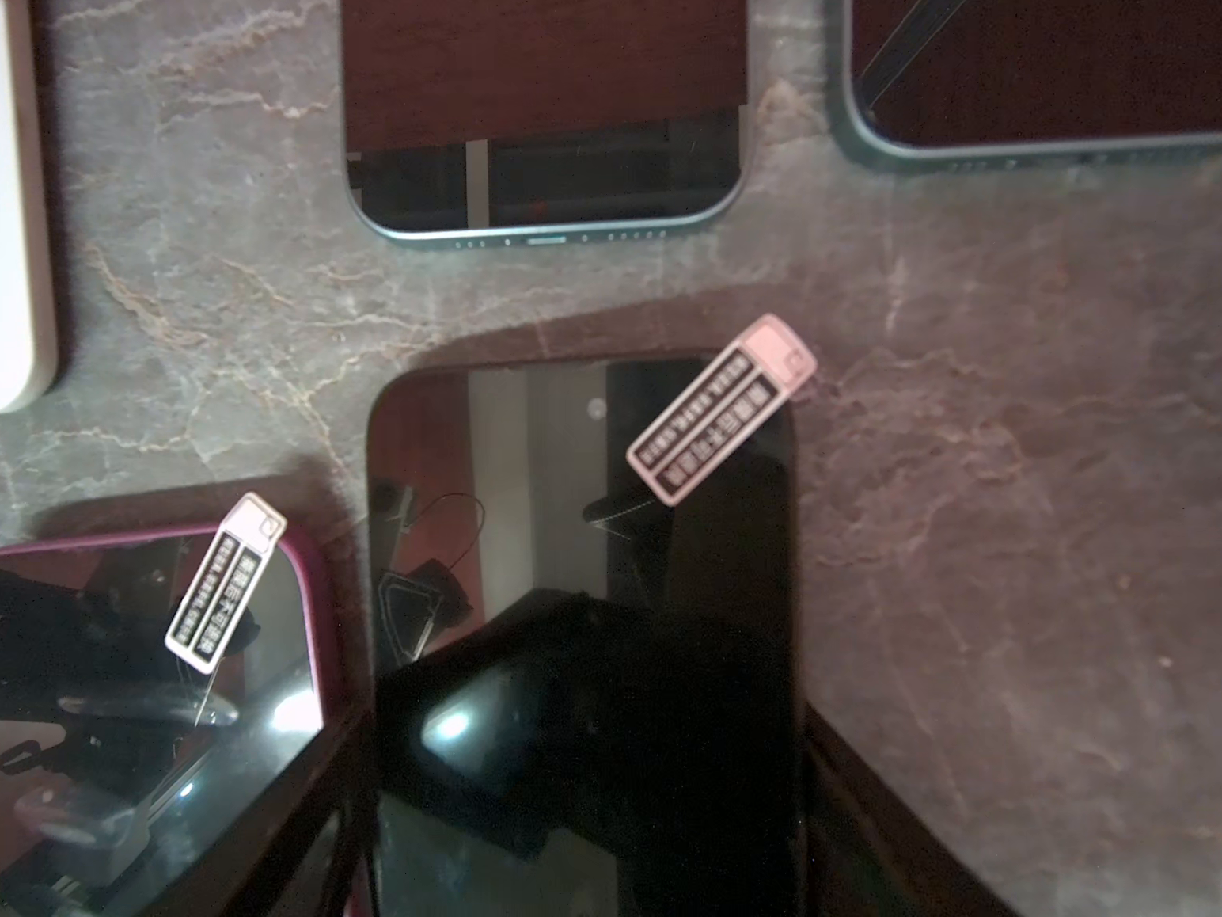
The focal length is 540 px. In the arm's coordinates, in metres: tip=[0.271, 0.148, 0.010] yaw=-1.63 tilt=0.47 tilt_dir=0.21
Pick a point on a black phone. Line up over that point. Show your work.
Black phone: pixel (579, 500)
Where the gripper would land: (558, 733)
Gap right in the picture ≈ 0.006 m
Gap up in the picture ≈ 0.040 m
Picture right, in the arm's axes = (cos(yaw), sin(yaw)) = (cos(-1.63), sin(-1.63)) = (-0.059, -0.998)
Picture up, in the arm's axes = (-sin(yaw), cos(yaw)) = (0.998, -0.059)
Move = gap right * picture right + gap up * picture up = 0.006 * (-0.059, -0.998) + 0.040 * (0.998, -0.059) = (0.040, -0.008) m
Goal = tip + move = (0.271, 0.148) + (0.040, -0.008) = (0.311, 0.140) m
Distance to move = sqrt(0.040^2 + (-0.008)^2) = 0.041 m
Lined up to begin with (within 0.02 m)? 0.041 >= 0.02, so no
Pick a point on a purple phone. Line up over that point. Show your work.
Purple phone: pixel (135, 708)
Where the gripper would land: (558, 733)
Gap right in the picture ≈ -0.077 m
Gap up in the picture ≈ 0.002 m
Picture right, in the arm's axes = (cos(yaw), sin(yaw)) = (cos(-1.63), sin(-1.63)) = (-0.059, -0.998)
Picture up, in the arm's axes = (-sin(yaw), cos(yaw)) = (0.998, -0.059)
Move = gap right * picture right + gap up * picture up = -0.077 * (-0.059, -0.998) + 0.002 * (0.998, -0.059) = (0.007, 0.077) m
Goal = tip + move = (0.271, 0.148) + (0.007, 0.077) = (0.278, 0.225) m
Distance to move = sqrt(0.007^2 + 0.077^2) = 0.077 m
Lined up to begin with (within 0.02 m)? 0.077 >= 0.02, so no
